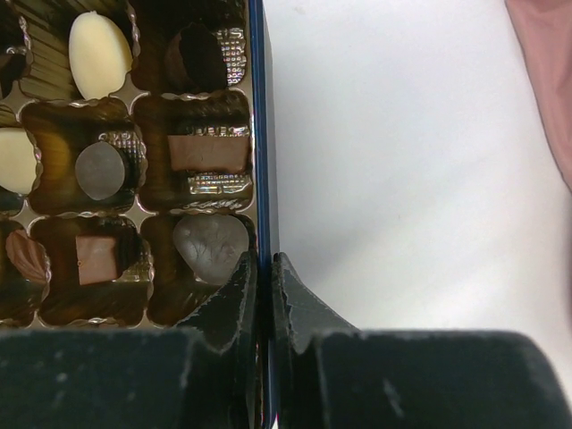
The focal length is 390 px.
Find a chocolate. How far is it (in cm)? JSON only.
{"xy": [204, 154], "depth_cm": 17.1}
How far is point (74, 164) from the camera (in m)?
0.18
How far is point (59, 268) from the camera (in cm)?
17.4
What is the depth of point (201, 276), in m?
0.18
